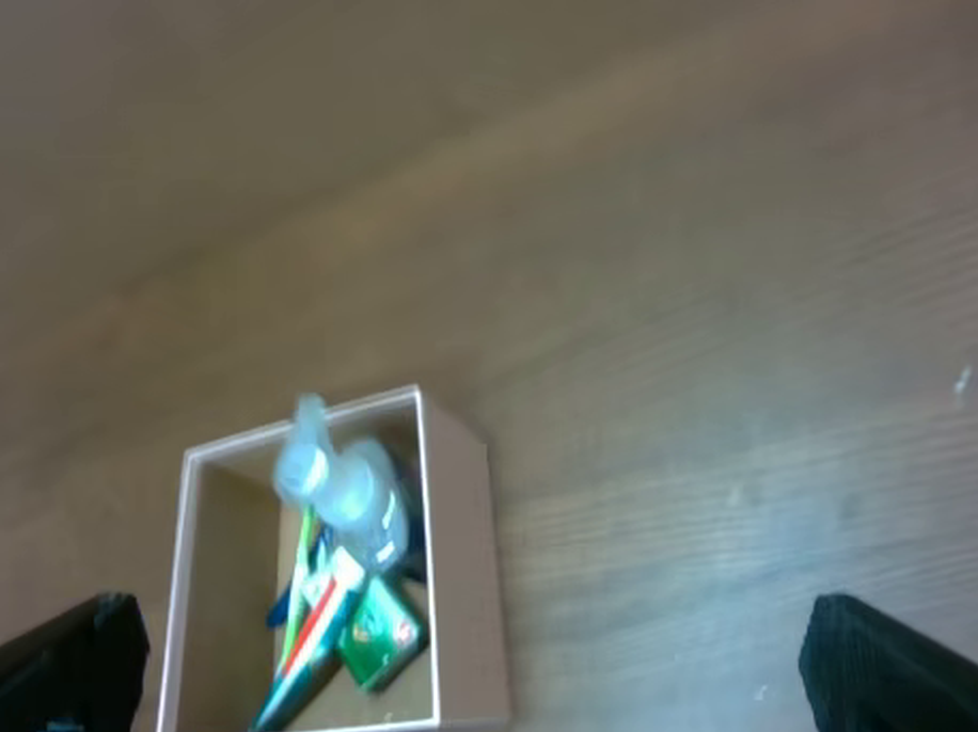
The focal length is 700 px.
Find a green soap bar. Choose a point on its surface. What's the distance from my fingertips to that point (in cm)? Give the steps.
Where the fingertips would meet: pixel (462, 635), depth ≈ 9.5 cm
Green soap bar: pixel (381, 641), depth ≈ 44.9 cm
Forward = object depth - fingertip depth = 44.9 - 9.5 = 35.4 cm
Right of the fingertips ≈ -5.3 cm
Down from the fingertips ≈ 13.4 cm
Distance = √(forward² + right² + down²) = √(35.4² + (-5.3)² + 13.4²) = 38.2 cm
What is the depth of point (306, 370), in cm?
61.6
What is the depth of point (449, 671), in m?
0.359
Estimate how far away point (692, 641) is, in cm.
39.9
